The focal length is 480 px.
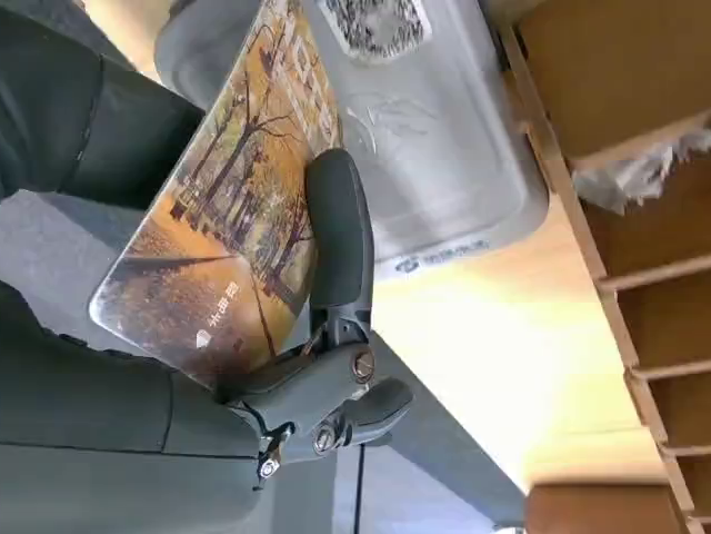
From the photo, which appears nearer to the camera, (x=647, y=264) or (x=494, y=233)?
(x=647, y=264)

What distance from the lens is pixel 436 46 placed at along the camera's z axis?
0.127 m

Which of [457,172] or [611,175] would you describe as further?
[457,172]

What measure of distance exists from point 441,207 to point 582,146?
6.9cm

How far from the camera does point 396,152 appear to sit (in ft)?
0.505

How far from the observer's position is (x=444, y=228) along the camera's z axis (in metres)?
0.179

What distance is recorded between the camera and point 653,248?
0.110 metres

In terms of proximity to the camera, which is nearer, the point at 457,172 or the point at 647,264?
the point at 647,264

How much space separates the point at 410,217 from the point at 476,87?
0.173ft

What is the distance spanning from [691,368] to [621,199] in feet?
0.135

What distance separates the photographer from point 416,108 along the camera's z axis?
14.1 centimetres

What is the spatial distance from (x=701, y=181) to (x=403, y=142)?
0.075 m

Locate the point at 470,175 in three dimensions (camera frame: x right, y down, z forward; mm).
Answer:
(37, -30, 159)

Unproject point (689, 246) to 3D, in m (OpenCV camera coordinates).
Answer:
(0.070, -0.004, 0.106)

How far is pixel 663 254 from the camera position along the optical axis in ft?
0.355

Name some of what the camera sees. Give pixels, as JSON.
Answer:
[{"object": "card", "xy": [220, 246]}]

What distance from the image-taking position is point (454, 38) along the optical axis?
12.5 centimetres

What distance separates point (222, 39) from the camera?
13.2 centimetres
